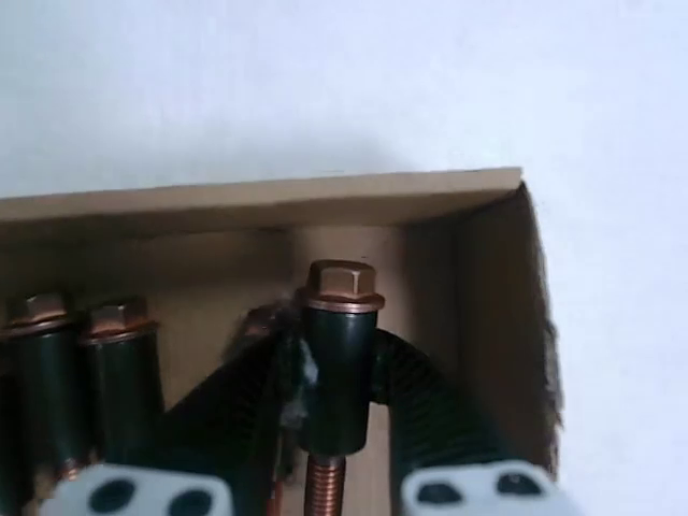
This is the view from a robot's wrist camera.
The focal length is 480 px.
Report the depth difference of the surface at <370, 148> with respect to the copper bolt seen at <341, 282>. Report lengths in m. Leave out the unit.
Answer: 0.041
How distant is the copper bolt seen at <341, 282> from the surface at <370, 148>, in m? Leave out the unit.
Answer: 0.060
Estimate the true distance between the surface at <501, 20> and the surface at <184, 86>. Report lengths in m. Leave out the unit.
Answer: 0.109
